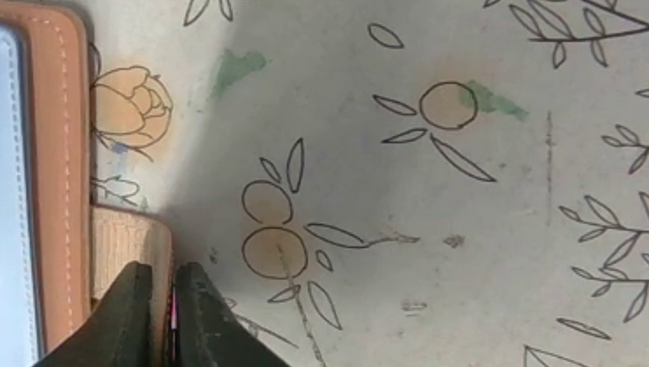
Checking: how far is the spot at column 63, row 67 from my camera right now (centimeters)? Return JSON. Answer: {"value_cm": 13.2}
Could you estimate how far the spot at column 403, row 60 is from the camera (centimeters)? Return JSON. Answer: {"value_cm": 12.3}
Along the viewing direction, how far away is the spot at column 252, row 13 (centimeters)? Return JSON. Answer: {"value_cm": 12.6}
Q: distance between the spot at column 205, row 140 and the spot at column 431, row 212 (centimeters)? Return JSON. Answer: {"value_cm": 4.1}
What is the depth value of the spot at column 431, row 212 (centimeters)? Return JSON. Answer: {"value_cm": 13.2}
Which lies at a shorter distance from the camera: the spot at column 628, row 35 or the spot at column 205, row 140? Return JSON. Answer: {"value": "spot at column 628, row 35"}
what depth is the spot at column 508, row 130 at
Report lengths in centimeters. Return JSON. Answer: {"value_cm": 12.3}
